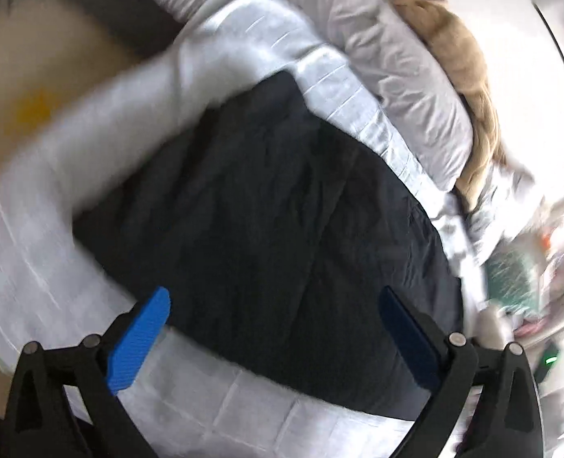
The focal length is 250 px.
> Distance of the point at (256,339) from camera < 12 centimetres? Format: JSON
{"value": false}
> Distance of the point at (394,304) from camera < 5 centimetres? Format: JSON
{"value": false}
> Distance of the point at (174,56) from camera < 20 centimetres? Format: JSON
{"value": false}
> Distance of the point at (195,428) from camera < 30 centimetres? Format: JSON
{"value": true}
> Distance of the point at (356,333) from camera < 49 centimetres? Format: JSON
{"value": true}
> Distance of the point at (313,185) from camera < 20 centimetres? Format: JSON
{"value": false}
